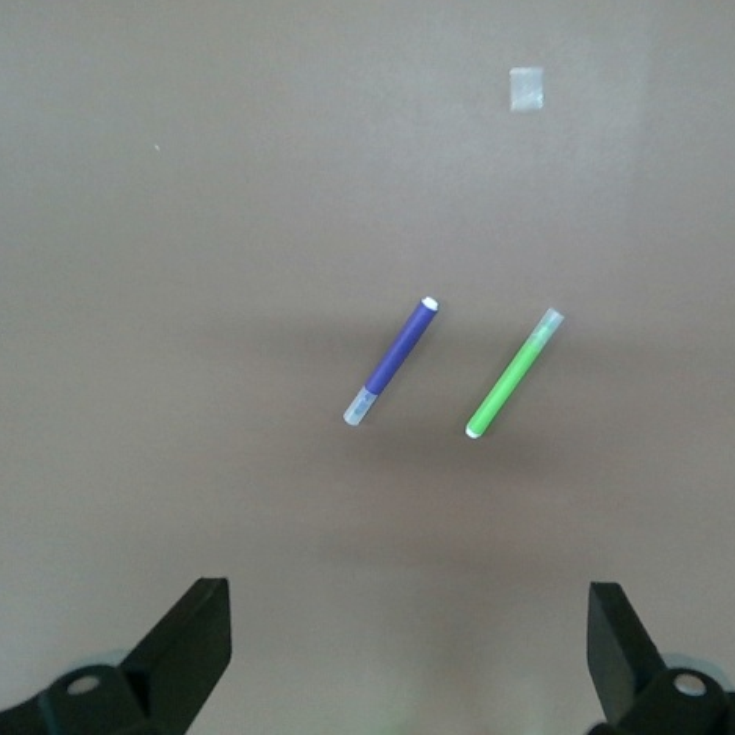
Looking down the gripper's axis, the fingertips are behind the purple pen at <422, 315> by 358mm.
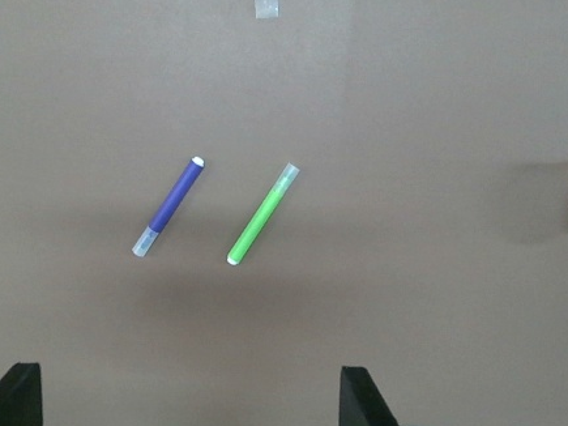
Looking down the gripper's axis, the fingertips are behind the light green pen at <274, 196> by 404mm.
